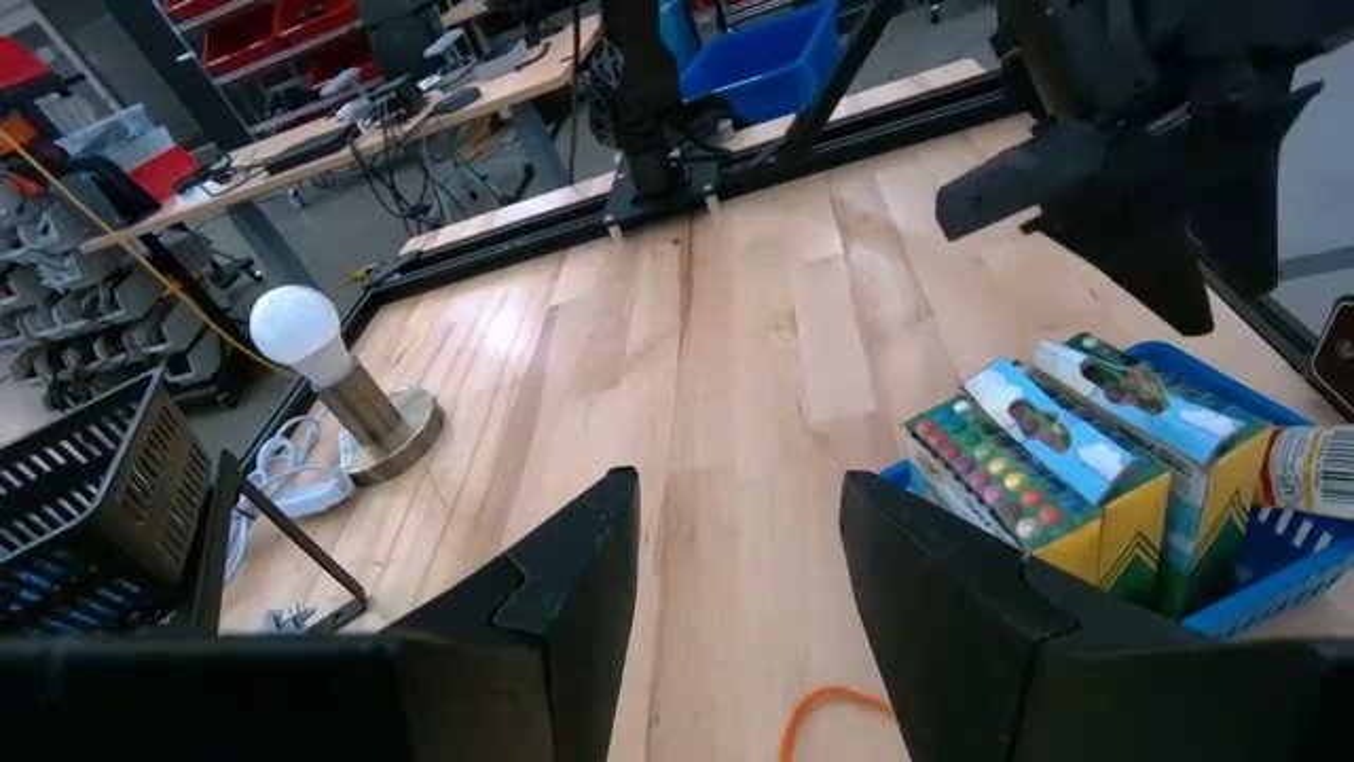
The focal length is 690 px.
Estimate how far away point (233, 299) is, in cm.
292.3
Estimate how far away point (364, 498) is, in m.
0.524
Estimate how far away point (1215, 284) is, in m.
0.396
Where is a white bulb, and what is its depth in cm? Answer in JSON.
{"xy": [293, 318], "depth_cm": 48.0}
